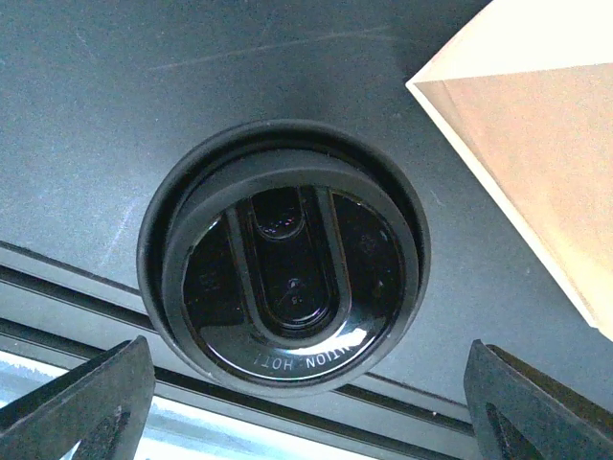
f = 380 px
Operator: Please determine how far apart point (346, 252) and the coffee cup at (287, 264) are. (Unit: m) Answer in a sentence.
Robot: The actual distance between point (346, 252) and the coffee cup at (287, 264) is close to 0.017 m.
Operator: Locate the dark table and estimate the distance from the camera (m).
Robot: (144, 77), 0.179 m
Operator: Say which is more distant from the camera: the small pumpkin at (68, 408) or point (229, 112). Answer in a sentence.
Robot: No small pumpkin in view, so I can't say.
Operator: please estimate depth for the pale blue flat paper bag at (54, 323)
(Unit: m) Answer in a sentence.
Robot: No pale blue flat paper bag in view, so I can't say.
